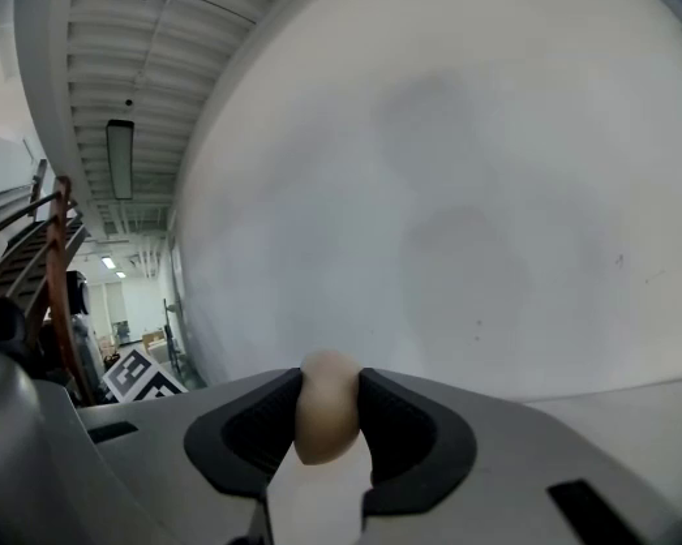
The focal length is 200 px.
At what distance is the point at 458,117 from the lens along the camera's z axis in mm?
263

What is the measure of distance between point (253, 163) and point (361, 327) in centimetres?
70.3

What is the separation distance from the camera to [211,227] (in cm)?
100.8

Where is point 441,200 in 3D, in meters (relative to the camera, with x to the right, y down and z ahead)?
(0.174, -0.125, 0.309)

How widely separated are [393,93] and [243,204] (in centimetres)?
66.6

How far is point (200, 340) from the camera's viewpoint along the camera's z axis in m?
1.612

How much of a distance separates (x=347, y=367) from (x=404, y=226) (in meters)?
0.311

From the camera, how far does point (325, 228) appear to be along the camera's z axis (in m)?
0.475

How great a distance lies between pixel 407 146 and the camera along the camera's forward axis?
0.328 metres

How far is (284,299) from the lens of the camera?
2.002ft

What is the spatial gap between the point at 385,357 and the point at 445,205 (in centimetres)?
32.7

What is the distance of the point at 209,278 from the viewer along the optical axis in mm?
1125

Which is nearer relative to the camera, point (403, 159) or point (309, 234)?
point (403, 159)

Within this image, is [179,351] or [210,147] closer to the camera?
[210,147]

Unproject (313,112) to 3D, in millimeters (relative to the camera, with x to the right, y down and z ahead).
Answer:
(-74, -445, 455)

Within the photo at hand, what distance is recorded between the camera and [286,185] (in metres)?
0.551

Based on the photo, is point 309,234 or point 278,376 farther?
point 309,234

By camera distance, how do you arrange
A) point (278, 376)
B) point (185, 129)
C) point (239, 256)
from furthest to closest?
point (185, 129) > point (239, 256) > point (278, 376)

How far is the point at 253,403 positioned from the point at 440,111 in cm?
46.0

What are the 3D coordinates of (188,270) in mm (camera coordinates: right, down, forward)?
(-1415, -16, 1552)

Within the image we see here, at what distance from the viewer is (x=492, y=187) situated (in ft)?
0.838

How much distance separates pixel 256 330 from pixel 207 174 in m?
1.027

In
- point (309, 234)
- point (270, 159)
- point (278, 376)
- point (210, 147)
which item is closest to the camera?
point (278, 376)
